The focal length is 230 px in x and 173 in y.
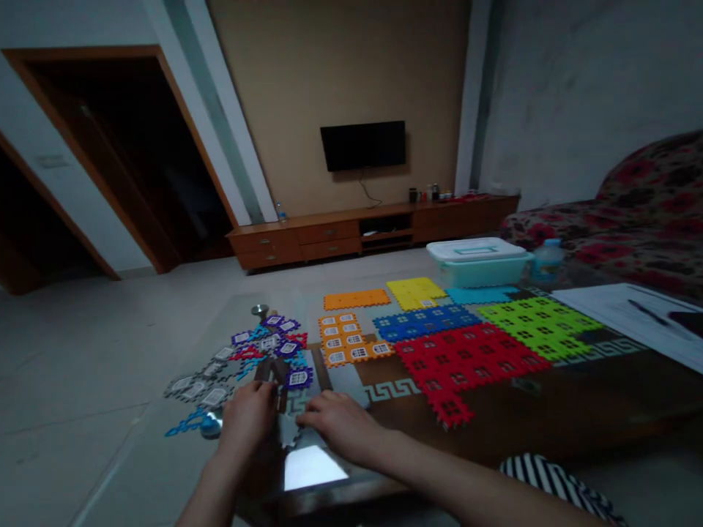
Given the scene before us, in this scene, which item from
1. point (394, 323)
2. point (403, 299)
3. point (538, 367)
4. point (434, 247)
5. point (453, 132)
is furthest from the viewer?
point (453, 132)

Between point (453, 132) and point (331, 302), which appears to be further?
point (453, 132)

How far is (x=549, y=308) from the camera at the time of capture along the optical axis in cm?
59.8

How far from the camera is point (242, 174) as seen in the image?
71.57 inches

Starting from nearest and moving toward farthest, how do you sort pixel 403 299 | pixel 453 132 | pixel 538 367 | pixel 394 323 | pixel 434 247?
pixel 538 367, pixel 394 323, pixel 403 299, pixel 434 247, pixel 453 132

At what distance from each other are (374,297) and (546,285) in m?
0.523

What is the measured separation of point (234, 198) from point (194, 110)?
765 millimetres

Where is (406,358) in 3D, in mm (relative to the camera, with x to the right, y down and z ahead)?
(110, 253, 478)

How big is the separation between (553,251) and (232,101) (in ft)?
7.085

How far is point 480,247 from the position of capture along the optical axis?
73.8 centimetres

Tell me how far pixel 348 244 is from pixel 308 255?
1.217ft

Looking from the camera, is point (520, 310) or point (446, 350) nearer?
point (446, 350)

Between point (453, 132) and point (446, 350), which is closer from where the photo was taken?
point (446, 350)

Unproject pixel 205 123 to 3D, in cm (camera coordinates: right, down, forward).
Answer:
(-101.6, -129.4, 154.5)

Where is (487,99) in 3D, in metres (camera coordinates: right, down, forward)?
(1.155, -1.855, 1.967)

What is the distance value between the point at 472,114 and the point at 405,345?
2.633 m

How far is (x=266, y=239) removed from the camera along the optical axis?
1.766 m

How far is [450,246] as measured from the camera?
2.546ft

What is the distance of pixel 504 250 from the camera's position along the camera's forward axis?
70.5cm

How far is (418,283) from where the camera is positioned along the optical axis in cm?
77.4

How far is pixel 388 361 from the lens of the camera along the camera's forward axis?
0.788 m

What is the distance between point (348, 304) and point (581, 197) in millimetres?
2220

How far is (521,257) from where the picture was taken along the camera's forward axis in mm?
674
